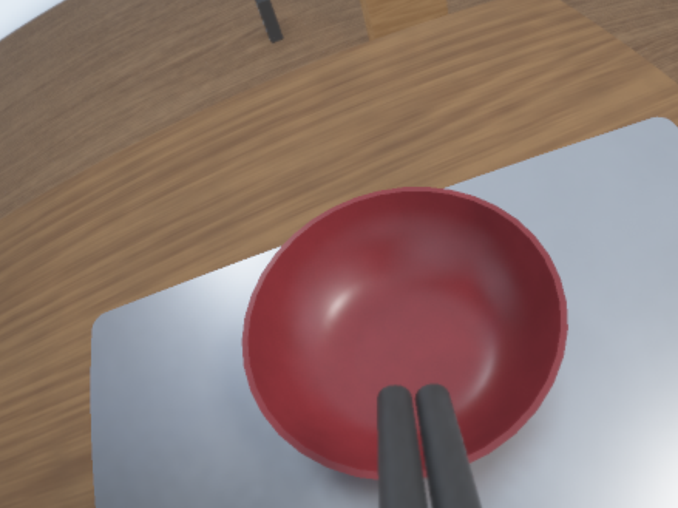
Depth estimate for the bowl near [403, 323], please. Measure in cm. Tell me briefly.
25.3 centimeters.
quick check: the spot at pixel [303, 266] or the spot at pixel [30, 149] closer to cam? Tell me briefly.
Looks like the spot at pixel [303, 266].
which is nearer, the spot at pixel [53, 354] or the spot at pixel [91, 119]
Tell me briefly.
The spot at pixel [53, 354] is in front.
